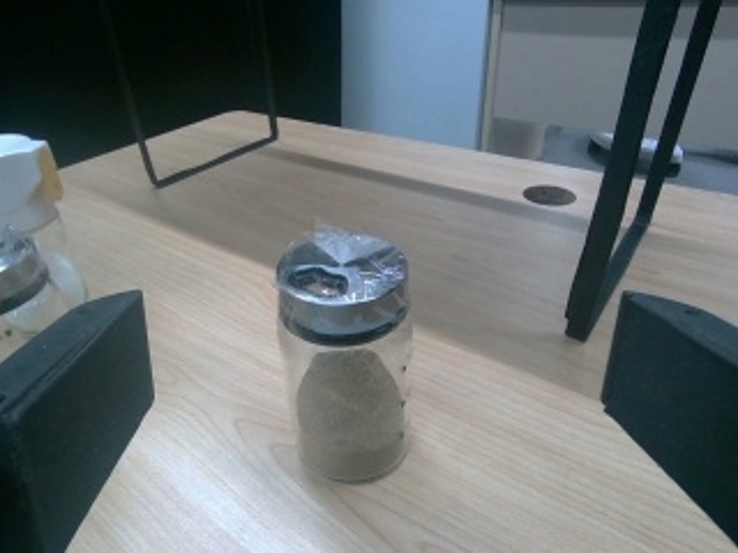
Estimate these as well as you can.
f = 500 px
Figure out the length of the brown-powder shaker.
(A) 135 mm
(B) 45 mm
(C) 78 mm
A
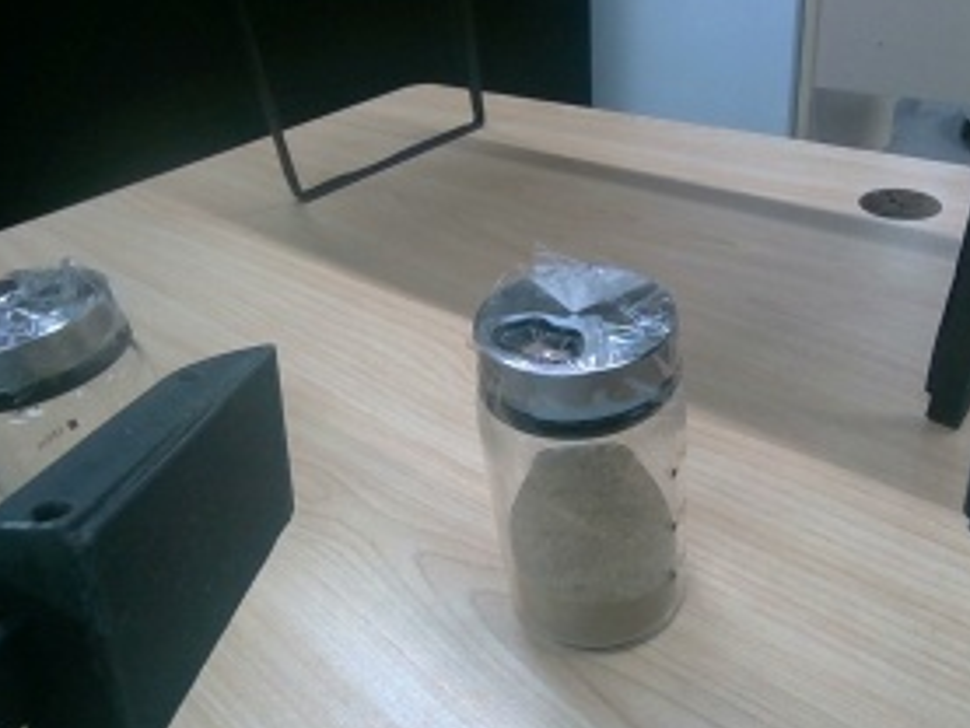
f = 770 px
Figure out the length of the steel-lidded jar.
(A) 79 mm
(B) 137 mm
B
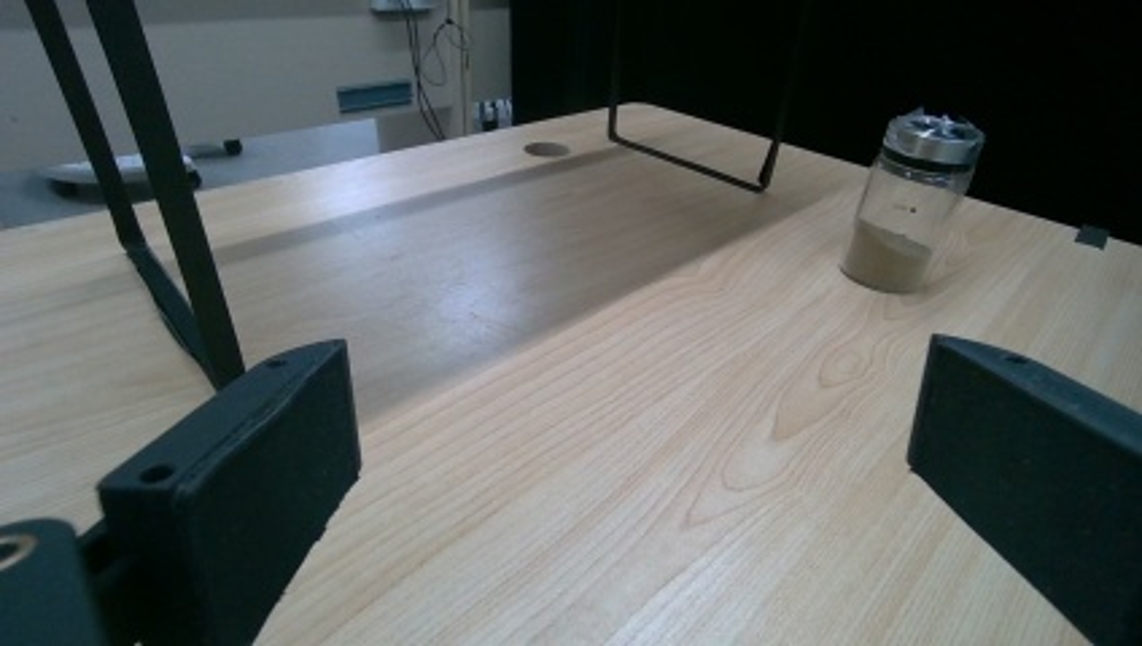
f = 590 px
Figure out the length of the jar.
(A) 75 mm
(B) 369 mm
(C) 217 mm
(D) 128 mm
D
